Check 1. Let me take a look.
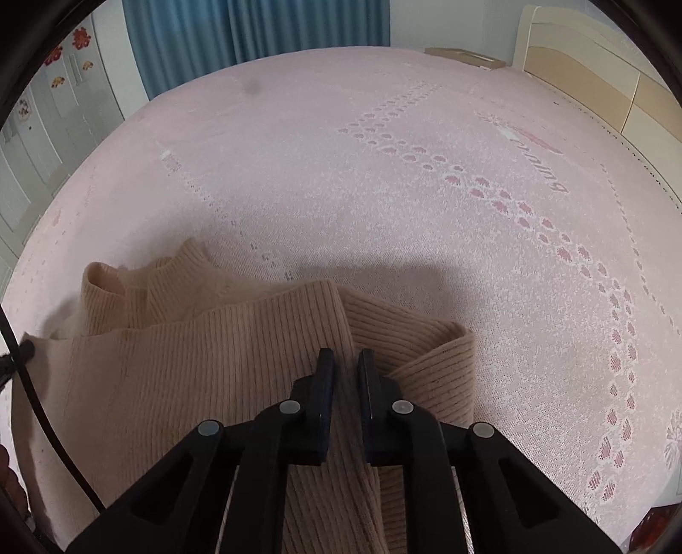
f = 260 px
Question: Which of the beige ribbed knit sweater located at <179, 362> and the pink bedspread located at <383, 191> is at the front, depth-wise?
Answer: The beige ribbed knit sweater.

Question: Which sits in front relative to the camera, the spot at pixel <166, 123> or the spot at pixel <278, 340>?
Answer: The spot at pixel <278, 340>.

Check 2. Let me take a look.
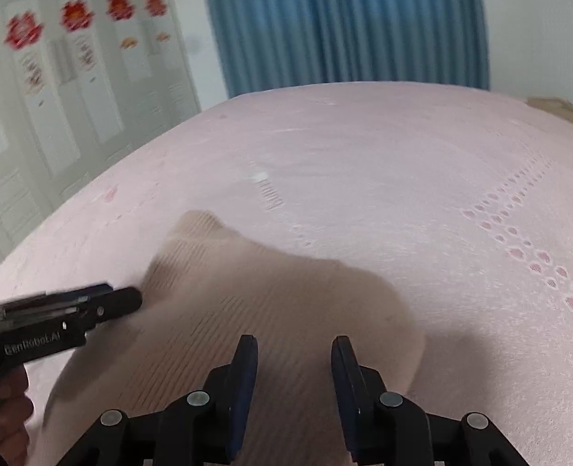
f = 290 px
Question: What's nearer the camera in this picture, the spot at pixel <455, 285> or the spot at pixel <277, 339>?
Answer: The spot at pixel <277, 339>.

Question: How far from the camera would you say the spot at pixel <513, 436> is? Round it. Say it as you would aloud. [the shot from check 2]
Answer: Four inches.

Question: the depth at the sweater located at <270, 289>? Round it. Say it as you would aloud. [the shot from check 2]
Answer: Seven inches.

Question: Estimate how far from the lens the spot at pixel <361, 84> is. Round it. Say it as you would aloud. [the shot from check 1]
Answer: Sixteen inches.

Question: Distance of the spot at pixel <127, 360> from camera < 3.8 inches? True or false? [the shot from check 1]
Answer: False.

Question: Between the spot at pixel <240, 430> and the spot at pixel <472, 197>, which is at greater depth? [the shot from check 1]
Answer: The spot at pixel <472, 197>.

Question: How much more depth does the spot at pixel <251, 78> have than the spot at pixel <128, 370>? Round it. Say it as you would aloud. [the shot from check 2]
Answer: Seventy inches.

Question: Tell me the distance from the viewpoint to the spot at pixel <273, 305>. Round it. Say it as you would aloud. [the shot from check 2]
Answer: Six inches.

